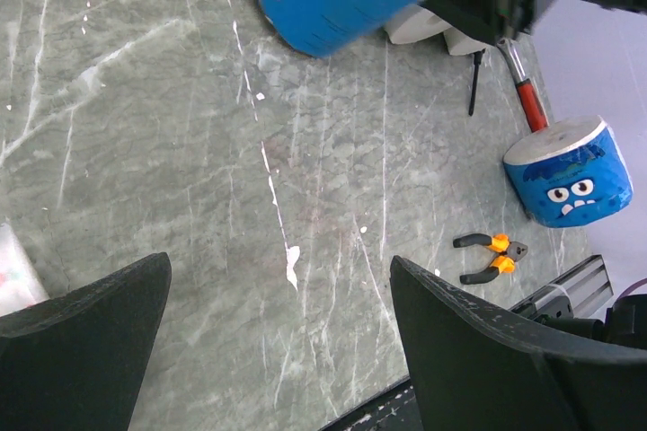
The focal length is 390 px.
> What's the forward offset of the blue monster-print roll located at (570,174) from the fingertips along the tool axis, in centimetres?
~24.3 cm
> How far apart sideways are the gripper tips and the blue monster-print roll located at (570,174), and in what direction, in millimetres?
right 324 mm
